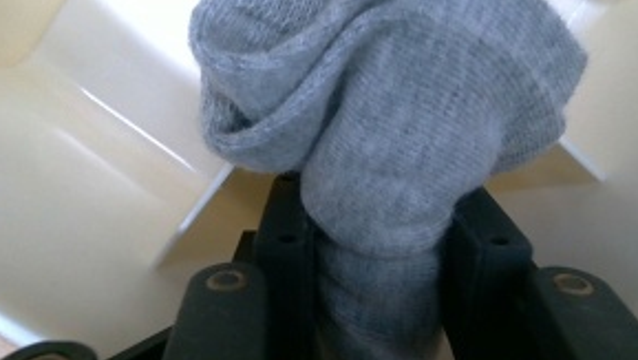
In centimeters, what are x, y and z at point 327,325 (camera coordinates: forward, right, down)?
(8.3, 0.2, 2.5)

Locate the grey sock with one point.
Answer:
[385,133]

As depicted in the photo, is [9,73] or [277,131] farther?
[9,73]

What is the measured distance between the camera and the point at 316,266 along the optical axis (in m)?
0.083

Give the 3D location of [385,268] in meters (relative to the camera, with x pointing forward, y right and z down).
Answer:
(0.079, 0.011, 0.015)

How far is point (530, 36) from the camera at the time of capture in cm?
6.3

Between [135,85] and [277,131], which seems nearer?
[277,131]

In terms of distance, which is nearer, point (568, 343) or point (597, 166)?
point (568, 343)

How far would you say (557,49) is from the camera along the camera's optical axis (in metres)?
0.064

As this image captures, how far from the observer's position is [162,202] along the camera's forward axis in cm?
12.1

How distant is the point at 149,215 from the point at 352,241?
0.186 ft

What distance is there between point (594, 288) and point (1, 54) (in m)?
0.130

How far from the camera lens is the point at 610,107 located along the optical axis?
10.1 centimetres

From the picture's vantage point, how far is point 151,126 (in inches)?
5.11

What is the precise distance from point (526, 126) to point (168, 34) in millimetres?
94

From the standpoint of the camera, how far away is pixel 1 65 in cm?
11.7

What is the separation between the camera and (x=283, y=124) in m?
0.073

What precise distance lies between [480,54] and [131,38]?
95 millimetres
